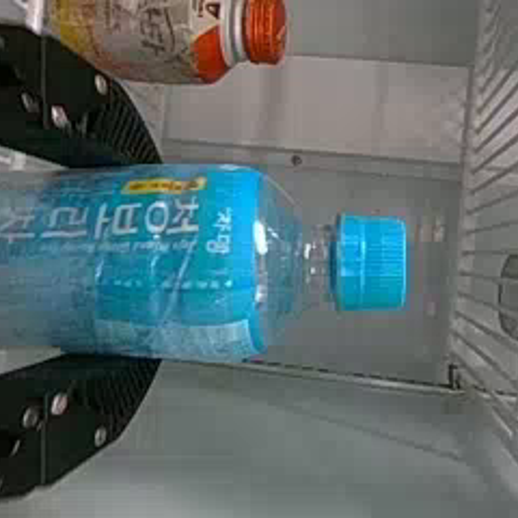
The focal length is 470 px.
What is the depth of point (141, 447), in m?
0.222
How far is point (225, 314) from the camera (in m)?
0.141
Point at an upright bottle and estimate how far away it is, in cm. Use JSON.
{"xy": [188, 268], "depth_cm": 13.7}
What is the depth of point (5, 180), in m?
0.161
